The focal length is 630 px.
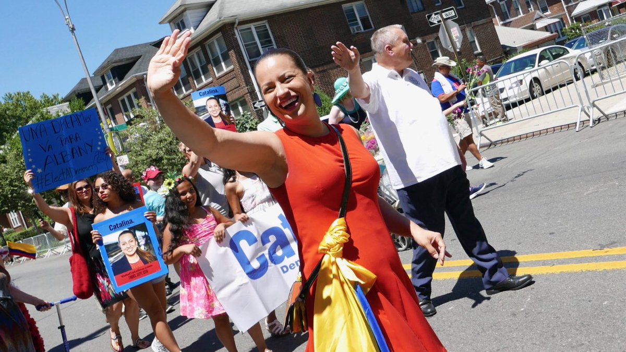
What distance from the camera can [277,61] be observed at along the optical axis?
264 centimetres

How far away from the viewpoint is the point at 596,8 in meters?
64.9

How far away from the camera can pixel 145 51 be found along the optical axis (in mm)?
45750

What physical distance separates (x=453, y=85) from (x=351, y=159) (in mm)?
6878

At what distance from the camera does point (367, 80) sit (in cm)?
444

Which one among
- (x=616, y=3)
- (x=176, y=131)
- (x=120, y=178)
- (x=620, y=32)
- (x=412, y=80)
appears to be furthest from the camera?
(x=616, y=3)

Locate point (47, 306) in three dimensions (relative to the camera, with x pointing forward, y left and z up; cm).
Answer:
(602, 255, -126)

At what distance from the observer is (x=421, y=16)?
131 feet

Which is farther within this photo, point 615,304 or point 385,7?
point 385,7

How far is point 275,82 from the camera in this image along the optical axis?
261 centimetres

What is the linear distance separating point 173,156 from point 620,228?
25.4 m

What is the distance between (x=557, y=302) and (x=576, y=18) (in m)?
70.9

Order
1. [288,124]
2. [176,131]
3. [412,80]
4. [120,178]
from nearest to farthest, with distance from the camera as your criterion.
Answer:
[176,131]
[288,124]
[412,80]
[120,178]

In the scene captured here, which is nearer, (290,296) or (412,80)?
(290,296)

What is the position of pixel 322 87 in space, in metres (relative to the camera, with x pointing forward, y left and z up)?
(34.59, -0.53, 4.87)

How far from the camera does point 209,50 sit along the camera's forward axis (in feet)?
114

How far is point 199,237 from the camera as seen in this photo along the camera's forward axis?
541 centimetres

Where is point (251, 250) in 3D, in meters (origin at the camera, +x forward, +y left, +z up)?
(5.51, 0.54, -0.65)

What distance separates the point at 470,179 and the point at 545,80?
9853mm

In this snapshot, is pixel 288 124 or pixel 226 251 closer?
pixel 288 124

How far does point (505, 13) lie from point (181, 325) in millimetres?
64007

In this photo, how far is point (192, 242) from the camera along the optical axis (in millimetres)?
5391

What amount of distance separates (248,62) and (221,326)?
28596 mm
